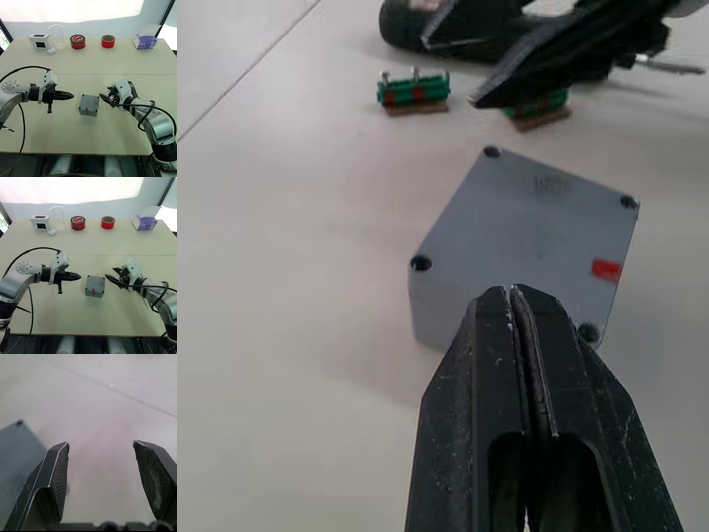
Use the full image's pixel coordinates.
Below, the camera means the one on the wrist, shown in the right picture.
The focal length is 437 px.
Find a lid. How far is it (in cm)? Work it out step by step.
Location: (538, 227)
Opposite edges: (427, 235), (614, 297)
Apparent size = sqrt((614 - 427)^2 + (297 - 235)^2) = 197 px
True size: about 6.6 cm
Distance = focal length * true size / apparent size = 437 * 6.6 / 197 = 14.6 cm
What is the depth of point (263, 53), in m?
0.29
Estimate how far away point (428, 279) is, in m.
0.14
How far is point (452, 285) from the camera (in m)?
0.14
